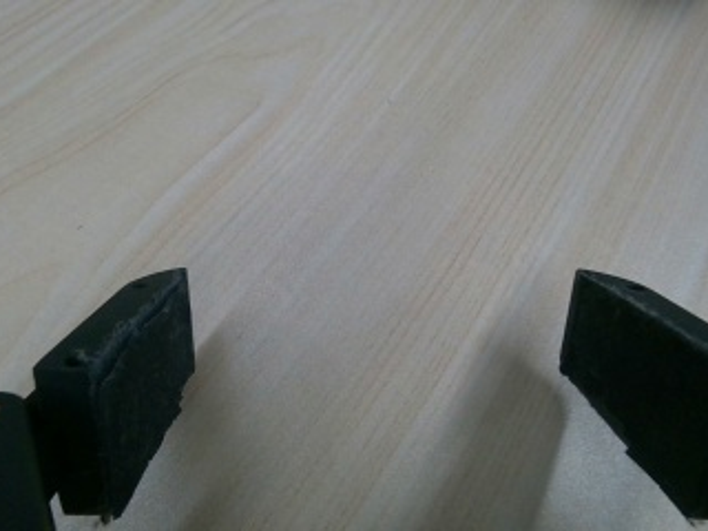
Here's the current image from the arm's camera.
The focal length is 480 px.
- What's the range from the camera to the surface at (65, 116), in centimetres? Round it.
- 14cm.
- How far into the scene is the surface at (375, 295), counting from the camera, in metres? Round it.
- 0.11m.
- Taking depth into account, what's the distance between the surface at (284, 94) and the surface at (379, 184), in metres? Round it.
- 0.04m.
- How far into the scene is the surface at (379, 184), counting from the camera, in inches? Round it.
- 5in.
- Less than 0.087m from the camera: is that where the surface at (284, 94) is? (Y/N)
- N.
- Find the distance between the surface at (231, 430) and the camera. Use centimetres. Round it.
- 10cm.
